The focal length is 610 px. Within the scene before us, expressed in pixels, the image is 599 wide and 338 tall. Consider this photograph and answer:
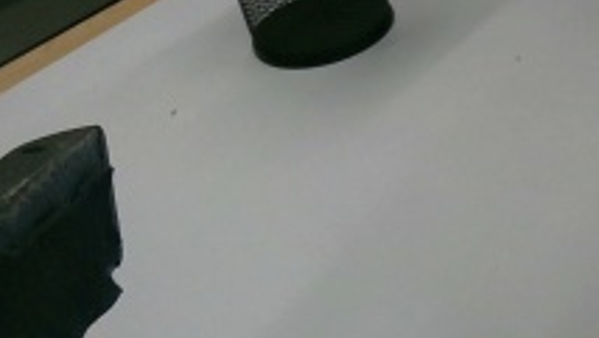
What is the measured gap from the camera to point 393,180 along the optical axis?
0.791 feet

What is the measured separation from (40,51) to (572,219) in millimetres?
427

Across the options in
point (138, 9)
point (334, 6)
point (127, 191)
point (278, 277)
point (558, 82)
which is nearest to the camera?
point (278, 277)

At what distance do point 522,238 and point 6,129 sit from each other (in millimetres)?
298

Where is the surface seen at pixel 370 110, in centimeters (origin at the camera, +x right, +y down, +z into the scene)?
(3.4, -2.7, 28.3)

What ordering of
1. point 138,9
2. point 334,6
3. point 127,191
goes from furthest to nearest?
point 138,9
point 334,6
point 127,191

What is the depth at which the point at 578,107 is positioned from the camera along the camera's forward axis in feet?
0.81

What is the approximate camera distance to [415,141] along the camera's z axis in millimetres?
257

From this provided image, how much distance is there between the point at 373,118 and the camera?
277 millimetres

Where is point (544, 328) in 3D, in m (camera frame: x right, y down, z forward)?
(0.072, 0.047, 0.173)

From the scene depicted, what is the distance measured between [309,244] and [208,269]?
0.128ft

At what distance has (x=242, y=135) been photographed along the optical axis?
0.967 feet

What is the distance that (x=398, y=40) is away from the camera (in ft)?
1.07

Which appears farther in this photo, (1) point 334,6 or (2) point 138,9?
(2) point 138,9

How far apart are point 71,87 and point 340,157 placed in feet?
0.68

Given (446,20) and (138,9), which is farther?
(138,9)

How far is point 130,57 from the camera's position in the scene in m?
0.40

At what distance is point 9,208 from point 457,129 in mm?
207

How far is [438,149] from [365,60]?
9.0 cm

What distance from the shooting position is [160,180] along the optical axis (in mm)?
284

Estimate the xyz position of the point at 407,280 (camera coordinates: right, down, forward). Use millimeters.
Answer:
(36, 38, 201)

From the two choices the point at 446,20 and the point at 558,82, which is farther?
the point at 446,20

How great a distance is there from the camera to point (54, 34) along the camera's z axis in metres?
1.75
